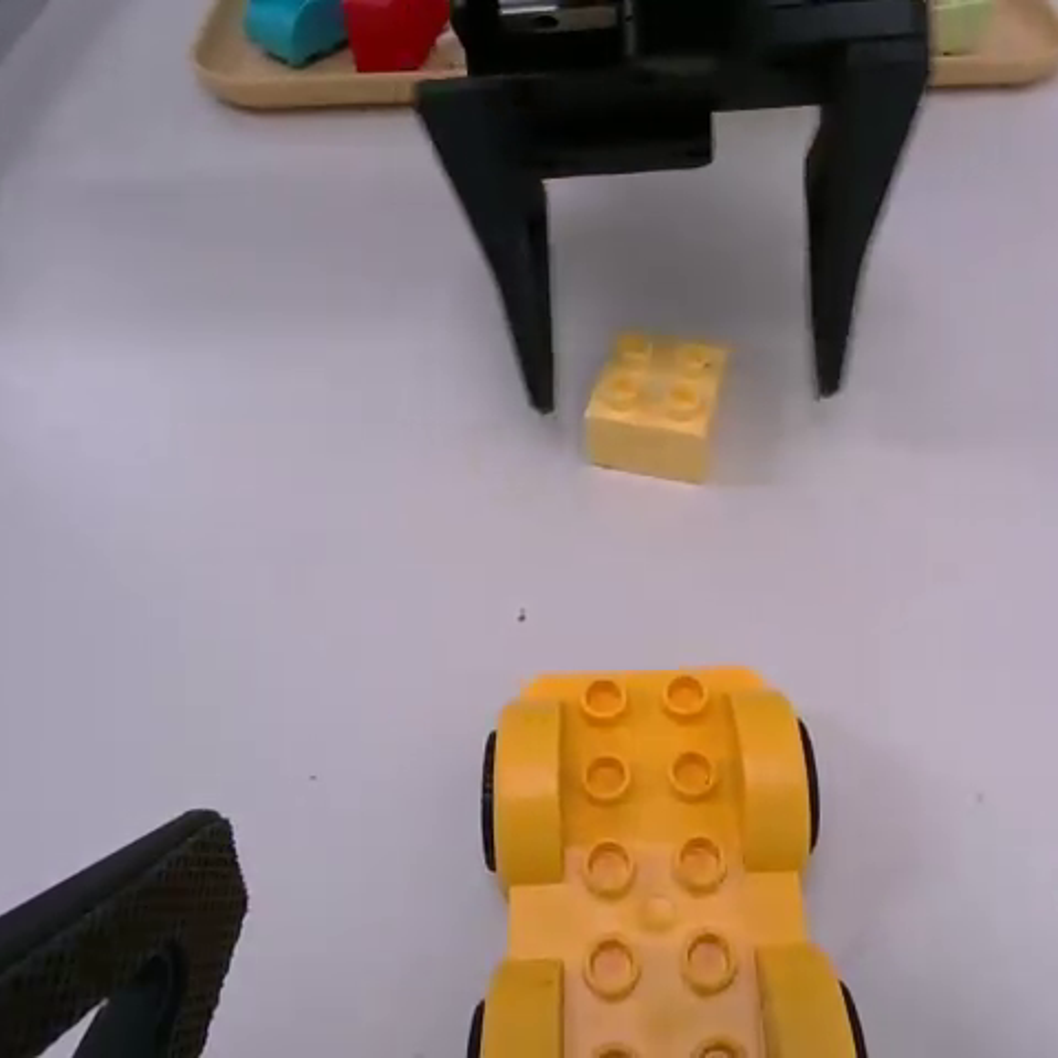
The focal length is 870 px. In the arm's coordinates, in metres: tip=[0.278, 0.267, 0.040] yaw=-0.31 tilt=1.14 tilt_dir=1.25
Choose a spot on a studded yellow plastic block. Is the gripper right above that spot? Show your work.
Studded yellow plastic block: at (655, 395)
Spot straight below the gripper: (644, 980)
Gap right in the picture ≈ 0.002 m
Gap up in the picture ≈ 0.140 m
Picture right, in the arm's axes = (cos(yaw), sin(yaw)) = (cos(-0.31), sin(-0.31)) = (0.952, -0.305)
Picture up, in the arm's axes = (-sin(yaw), cos(yaw)) = (0.305, 0.952)
Move = gap right * picture right + gap up * picture up = 0.002 * (0.952, -0.305) + 0.140 * (0.305, 0.952) = (0.045, 0.133) m
Target = tip + move = (0.278, 0.267) + (0.045, 0.133) = (0.323, 0.400) m
Length of the move = sqrt(0.045^2 + 0.133^2) = 0.140 m
Lined up (within 0.02 m)? 0.140 >= 0.02, so no
